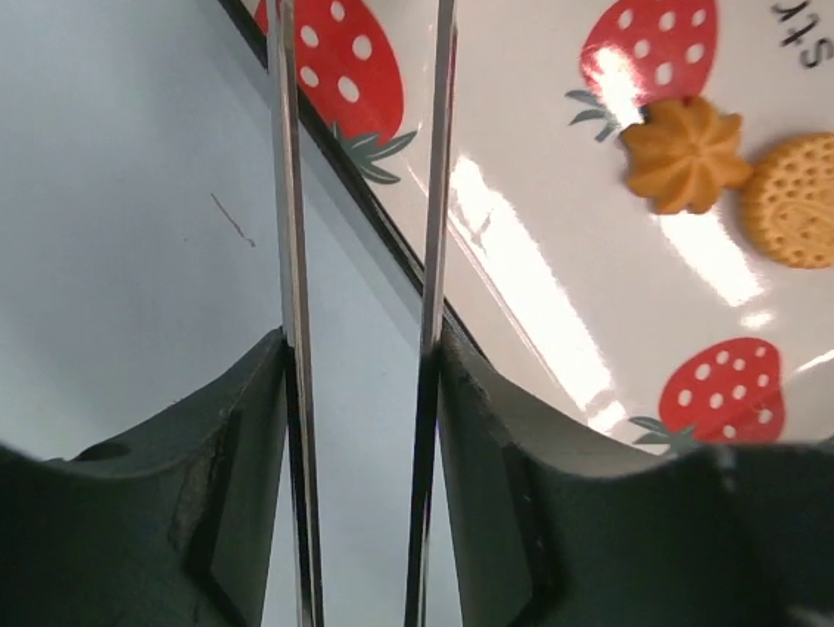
Q1. Which direction, right or left, would the flower-shaped orange cookie at column 682, row 154 travel in this view if relocated to the gripper's other side?
A1. Left

Q2. Counting pixel columns from the left edge, does the flower-shaped orange cookie at column 682, row 154 come after the middle column?
A2. Yes

